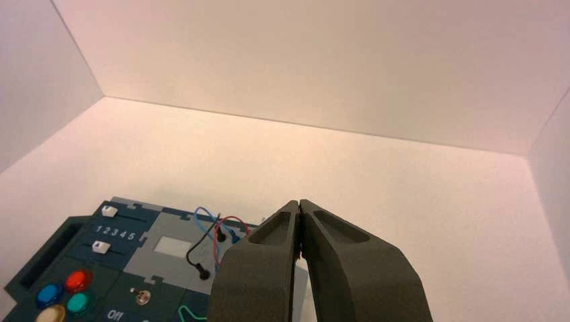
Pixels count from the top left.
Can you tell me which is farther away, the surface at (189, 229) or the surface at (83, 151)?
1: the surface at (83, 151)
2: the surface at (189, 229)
1

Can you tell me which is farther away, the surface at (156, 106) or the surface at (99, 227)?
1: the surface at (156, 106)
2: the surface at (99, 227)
1

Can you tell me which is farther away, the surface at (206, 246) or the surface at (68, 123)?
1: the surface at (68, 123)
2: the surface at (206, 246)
1

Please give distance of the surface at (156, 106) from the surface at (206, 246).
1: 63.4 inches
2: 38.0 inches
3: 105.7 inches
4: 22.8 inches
4

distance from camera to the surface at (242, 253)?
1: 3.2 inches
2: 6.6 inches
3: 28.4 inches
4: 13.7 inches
1

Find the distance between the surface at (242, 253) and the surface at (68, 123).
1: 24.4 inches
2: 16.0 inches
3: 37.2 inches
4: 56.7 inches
3

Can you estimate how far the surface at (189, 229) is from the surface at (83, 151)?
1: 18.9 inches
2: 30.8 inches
1

